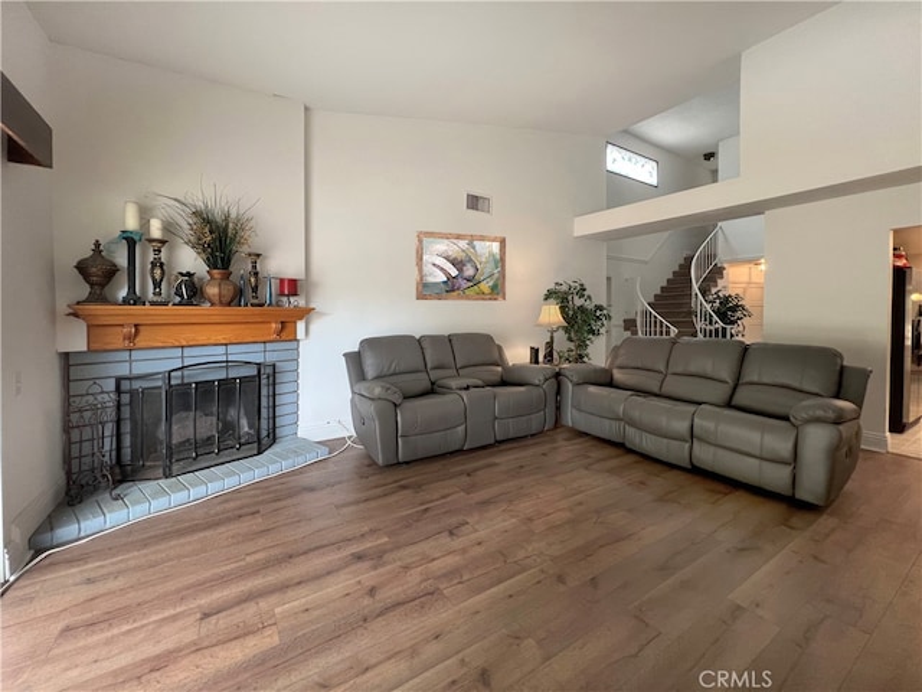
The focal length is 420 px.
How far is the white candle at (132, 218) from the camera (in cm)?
290.2
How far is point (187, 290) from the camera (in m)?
3.16
